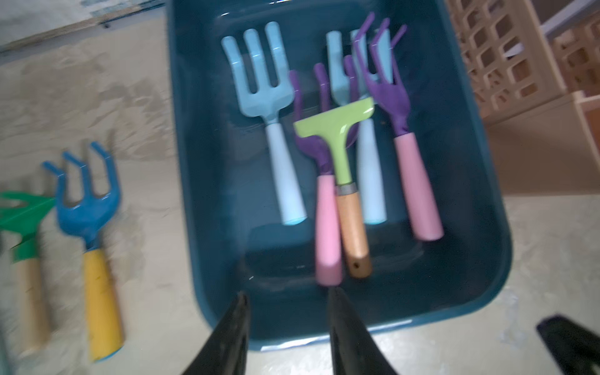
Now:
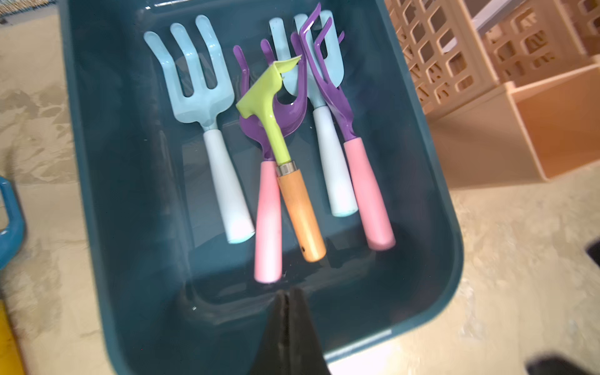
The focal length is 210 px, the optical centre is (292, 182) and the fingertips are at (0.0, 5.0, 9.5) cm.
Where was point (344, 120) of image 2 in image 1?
[397, 116]
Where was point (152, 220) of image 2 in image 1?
[220, 198]
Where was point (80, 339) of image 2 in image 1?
[157, 288]
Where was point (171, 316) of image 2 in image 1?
[233, 279]
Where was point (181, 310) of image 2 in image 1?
[240, 276]
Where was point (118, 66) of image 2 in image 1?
[199, 66]
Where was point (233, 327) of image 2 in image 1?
[286, 297]
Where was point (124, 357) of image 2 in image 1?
[209, 305]
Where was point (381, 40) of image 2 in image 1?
[441, 44]
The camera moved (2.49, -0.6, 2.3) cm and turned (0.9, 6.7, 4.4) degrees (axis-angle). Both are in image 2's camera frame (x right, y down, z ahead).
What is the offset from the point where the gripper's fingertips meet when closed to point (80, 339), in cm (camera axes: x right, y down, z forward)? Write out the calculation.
Match in image 1: (157, 288)
Lens distortion: small
Corrected for the turn = (157, 288) rotated by (-0.9, -6.7, -4.4) degrees = (128, 314)
Disparity in x = 128 − 80 = 48 px
Pixels from centre = 128 − 292 = -164 px
Depth = (focal length × move right − pixels from centre × move ahead) / disparity = (210 × 2.49 − (-164) × 2.3) / 48 = (522.9 − (-377.2)) / 48 = 900.1 / 48 = 18.8 cm
Right of the camera ≈ -19.0 cm
Down from the camera ≈ 13.3 cm
From the fingertips = (right, down, depth) − fingertips = (-19.0, 13.3, 18.8) − (0.0, 5.0, 9.5) = (-19.0, 8.3, 9.3) cm
Between the fingers? no
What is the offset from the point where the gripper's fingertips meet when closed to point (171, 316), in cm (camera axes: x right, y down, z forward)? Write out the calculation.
Match in image 1: (233, 279)
Lens distortion: small
Corrected for the turn = (233, 279) rotated by (-0.9, -6.7, -4.4) degrees = (213, 292)
Disparity in x = 213 − 171 = 42 px
Pixels from centre = 213 − 292 = -79 px
Depth = (focal length × move right − pixels from centre × move ahead) / disparity = (210 × 2.49 − (-79) × 2.3) / 42 = (522.9 − (-181.7)) / 42 = 704.6 / 42 = 16.8 cm
Right of the camera ≈ -9.6 cm
Down from the camera ≈ 10.1 cm
From the fingertips = (right, down, depth) − fingertips = (-9.6, 10.1, 16.8) − (0.0, 5.0, 9.5) = (-9.6, 5.1, 7.3) cm
Between the fingers? no
